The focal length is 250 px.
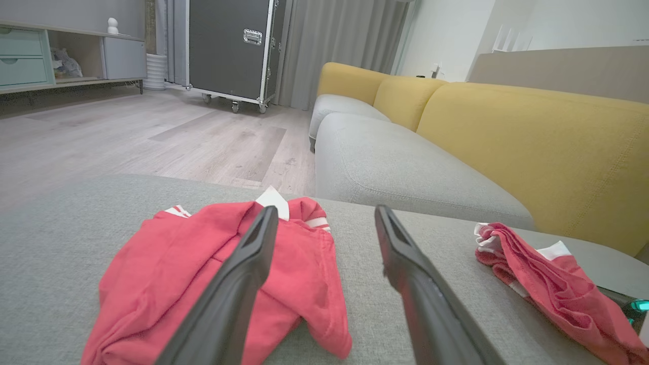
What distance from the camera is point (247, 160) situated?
1414 mm

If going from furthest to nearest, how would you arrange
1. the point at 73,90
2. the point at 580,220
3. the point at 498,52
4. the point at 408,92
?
the point at 73,90
the point at 408,92
the point at 498,52
the point at 580,220

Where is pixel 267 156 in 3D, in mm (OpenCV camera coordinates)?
(-356, -231, 1539)

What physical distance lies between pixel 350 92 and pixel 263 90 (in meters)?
0.892

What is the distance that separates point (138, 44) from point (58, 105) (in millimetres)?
863

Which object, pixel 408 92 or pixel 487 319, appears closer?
pixel 487 319

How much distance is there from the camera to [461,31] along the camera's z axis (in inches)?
70.85

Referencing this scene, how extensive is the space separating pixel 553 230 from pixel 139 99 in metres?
2.891

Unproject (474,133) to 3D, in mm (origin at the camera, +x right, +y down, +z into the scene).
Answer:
(632, -256, 1035)

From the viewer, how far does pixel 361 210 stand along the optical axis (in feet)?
1.288

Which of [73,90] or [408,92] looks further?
[73,90]

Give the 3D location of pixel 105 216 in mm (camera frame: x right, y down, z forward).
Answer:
(-235, 24, 257)

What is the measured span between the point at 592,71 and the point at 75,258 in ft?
4.941

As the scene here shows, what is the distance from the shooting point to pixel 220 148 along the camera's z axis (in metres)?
1.500

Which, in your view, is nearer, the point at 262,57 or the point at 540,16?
the point at 540,16

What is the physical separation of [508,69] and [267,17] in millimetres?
1853

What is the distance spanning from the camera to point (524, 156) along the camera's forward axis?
0.774 m

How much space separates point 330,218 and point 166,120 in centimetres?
194.4

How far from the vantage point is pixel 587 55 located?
0.906 m

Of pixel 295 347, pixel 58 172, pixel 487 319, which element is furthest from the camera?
pixel 58 172

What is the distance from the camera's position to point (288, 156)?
5.306ft

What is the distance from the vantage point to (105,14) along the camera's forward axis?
205.9cm

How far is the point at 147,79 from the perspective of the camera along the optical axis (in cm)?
230.5
